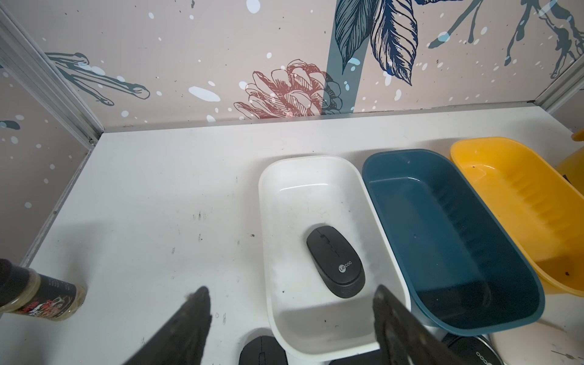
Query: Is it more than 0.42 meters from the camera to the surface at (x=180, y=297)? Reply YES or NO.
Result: NO
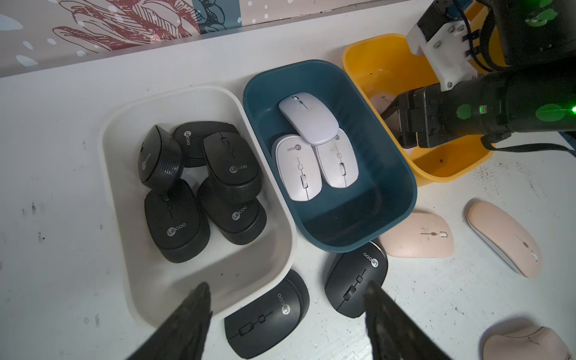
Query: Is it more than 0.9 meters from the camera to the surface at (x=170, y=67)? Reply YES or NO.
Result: NO
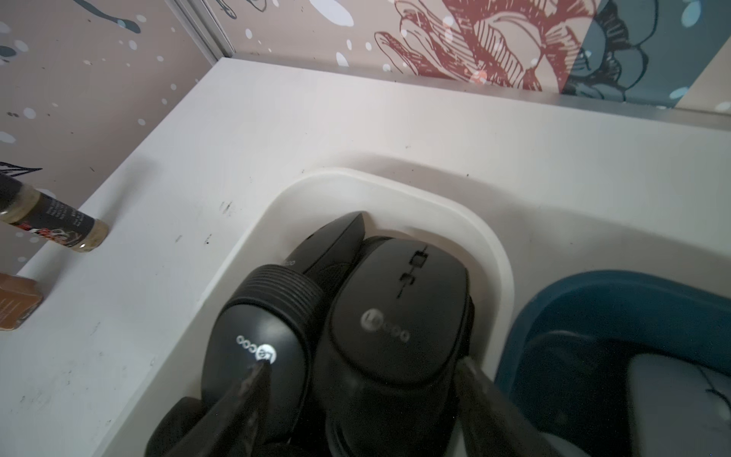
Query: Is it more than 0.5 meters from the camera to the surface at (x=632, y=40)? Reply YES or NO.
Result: NO
